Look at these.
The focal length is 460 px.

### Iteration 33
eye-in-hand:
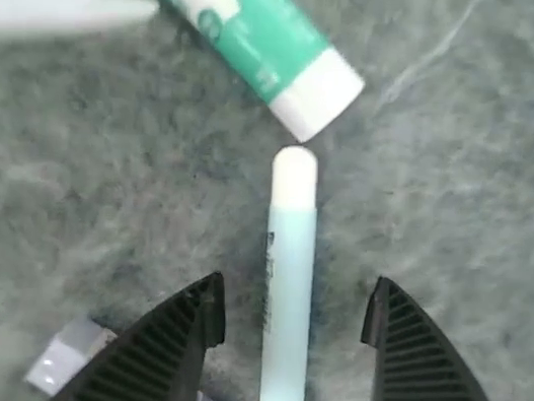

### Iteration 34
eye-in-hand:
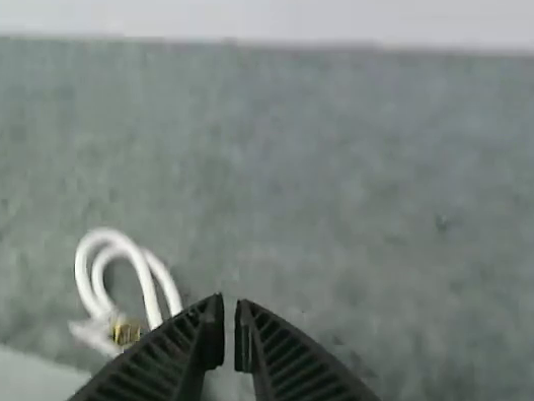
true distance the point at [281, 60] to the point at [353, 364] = 11.0 in.
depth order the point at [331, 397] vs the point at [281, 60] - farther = The point at [281, 60].
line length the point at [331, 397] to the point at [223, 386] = 4.6 in.
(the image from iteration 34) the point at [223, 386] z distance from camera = 7.6 in.
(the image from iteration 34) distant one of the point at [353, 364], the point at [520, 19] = The point at [520, 19].
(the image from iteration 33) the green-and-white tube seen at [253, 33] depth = 4.0 in.
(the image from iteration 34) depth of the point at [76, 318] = 8.4 in.
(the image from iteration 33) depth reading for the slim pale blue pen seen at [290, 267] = 4.5 in.
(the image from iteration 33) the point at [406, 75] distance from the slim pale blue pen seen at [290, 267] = 2.3 in.
